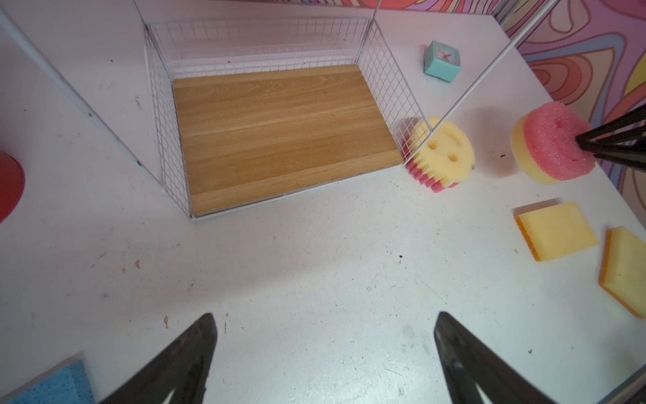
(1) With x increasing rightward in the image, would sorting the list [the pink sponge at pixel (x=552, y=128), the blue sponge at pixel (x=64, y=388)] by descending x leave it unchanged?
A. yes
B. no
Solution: A. yes
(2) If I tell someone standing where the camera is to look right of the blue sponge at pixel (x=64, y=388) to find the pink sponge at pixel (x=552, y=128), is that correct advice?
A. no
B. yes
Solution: B. yes
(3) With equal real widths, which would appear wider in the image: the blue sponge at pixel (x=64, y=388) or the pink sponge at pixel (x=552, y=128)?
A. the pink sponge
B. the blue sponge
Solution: B. the blue sponge
